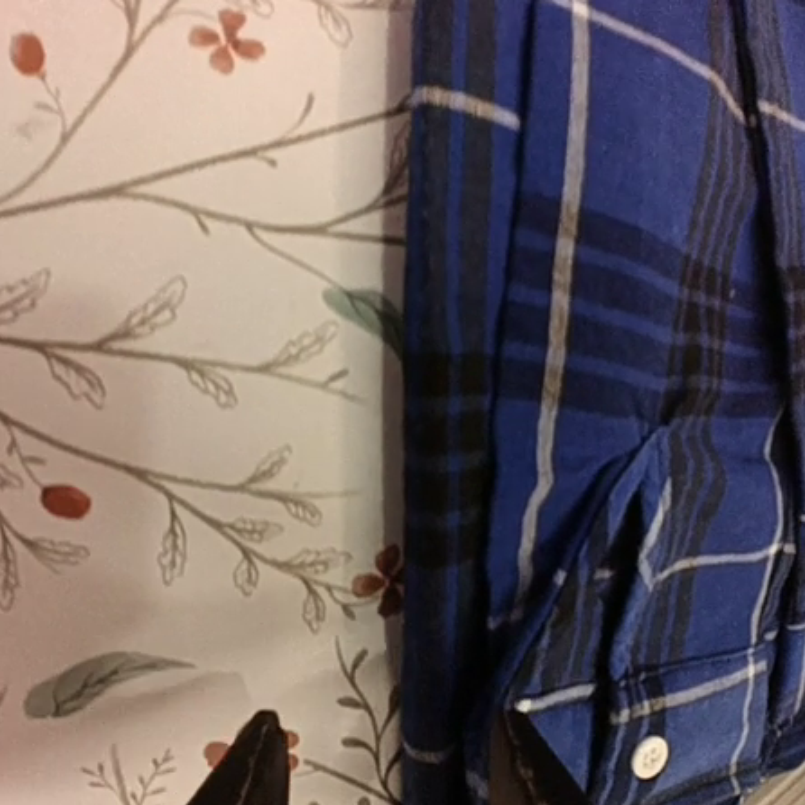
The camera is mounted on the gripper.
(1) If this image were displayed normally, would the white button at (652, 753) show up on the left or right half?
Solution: right
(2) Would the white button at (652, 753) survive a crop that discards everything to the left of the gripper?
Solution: yes
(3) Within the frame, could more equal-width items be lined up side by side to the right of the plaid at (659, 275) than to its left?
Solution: no
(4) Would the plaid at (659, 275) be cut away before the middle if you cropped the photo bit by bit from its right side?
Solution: yes
